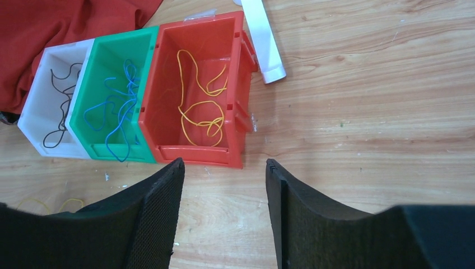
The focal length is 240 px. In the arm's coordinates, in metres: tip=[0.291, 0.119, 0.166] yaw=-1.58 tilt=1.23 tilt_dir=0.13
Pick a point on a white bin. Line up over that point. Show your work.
White bin: at (42, 120)
Going straight down, the gripper lands at: (275, 190)
Error right in the image ≈ -0.372 m
Error up in the image ≈ 0.117 m
Image right, in the arm's axes = (cos(yaw), sin(yaw)) = (cos(-1.58), sin(-1.58)) = (-0.009, -1.000)
Image up, in the arm's axes = (-sin(yaw), cos(yaw)) = (1.000, -0.009)
Move = error right · image right + error up · image up = -0.372 · (-0.009, -1.000) + 0.117 · (1.000, -0.009) = (0.120, 0.371) m
Target = tip + move = (0.291, 0.119) + (0.120, 0.371) = (0.411, 0.490) m
Length of the move = √(0.120² + 0.371²) = 0.390 m
Lined up before moving (within 0.02 m)? 0.390 ≥ 0.02, so no
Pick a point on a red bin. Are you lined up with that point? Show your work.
Red bin: at (212, 37)
Going straight down, the gripper lands at: (275, 190)
Error right in the image ≈ -0.066 m
Error up in the image ≈ 0.196 m
Image right, in the arm's axes = (cos(yaw), sin(yaw)) = (cos(-1.58), sin(-1.58)) = (-0.009, -1.000)
Image up, in the arm's axes = (-sin(yaw), cos(yaw)) = (1.000, -0.009)
Move = error right · image right + error up · image up = -0.066 · (-0.009, -1.000) + 0.196 · (1.000, -0.009) = (0.197, 0.064) m
Target = tip + move = (0.291, 0.119) + (0.197, 0.064) = (0.488, 0.183) m
Length of the move = √(0.197² + 0.064²) = 0.207 m
Lined up (within 0.02 m)? 0.207 ≥ 0.02, so no
